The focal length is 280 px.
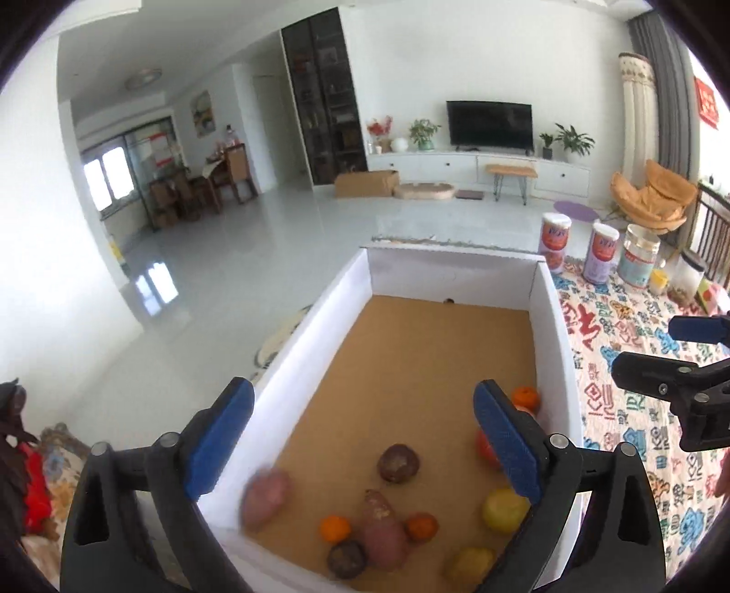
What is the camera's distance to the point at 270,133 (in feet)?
12.218

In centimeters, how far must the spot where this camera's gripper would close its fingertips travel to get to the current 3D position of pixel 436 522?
19.4

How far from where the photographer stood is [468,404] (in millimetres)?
313

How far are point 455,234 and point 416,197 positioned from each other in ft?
2.770

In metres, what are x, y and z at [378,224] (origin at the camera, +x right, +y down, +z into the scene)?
(0.131, -0.630, 2.213)

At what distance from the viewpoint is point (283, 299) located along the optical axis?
1630 millimetres

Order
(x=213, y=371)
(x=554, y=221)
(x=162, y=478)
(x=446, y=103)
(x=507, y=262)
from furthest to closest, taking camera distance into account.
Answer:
(x=446, y=103) > (x=213, y=371) > (x=554, y=221) > (x=507, y=262) > (x=162, y=478)

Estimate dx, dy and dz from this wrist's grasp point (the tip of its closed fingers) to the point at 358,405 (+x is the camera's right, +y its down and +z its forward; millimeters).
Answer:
(-4, 97, 211)

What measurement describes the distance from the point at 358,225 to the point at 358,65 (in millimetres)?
1893

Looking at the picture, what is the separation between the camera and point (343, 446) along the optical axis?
29.8cm

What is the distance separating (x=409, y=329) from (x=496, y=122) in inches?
108.54

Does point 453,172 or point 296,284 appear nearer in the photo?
point 296,284

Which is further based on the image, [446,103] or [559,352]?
[446,103]

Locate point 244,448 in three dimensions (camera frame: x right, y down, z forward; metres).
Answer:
(-0.119, 0.149, 0.243)

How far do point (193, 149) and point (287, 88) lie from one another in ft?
6.413

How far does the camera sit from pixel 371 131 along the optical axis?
269.4cm

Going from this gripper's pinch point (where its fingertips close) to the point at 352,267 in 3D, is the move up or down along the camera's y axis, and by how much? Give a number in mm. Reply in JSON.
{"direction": "up", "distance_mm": 90}

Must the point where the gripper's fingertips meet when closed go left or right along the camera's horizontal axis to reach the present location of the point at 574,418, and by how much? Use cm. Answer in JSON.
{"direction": "right", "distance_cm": 18.3}

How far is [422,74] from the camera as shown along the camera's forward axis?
2.149 meters

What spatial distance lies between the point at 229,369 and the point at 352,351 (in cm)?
107.8

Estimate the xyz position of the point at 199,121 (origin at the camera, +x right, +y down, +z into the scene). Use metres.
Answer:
(-2.746, -3.062, 3.460)

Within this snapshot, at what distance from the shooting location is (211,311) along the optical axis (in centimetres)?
165.6

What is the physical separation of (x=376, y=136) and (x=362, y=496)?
3.231m

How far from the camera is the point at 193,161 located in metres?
3.957

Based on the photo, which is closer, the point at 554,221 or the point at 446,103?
the point at 554,221

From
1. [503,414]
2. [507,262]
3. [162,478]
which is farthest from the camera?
[507,262]

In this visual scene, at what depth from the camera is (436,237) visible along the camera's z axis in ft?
6.205
